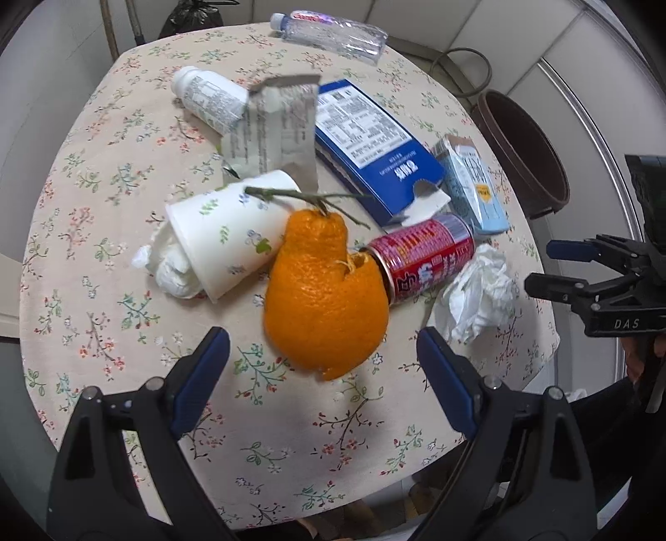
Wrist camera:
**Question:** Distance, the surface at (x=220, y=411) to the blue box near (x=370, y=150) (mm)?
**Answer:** It comes to 245 mm.

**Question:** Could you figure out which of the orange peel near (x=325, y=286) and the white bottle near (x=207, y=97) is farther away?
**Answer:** The white bottle, it's more distant.

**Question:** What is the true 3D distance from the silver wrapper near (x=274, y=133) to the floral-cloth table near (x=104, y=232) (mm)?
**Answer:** Straight line: 176 mm.

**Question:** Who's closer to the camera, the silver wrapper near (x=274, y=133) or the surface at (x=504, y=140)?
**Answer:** The silver wrapper near (x=274, y=133) is closest.

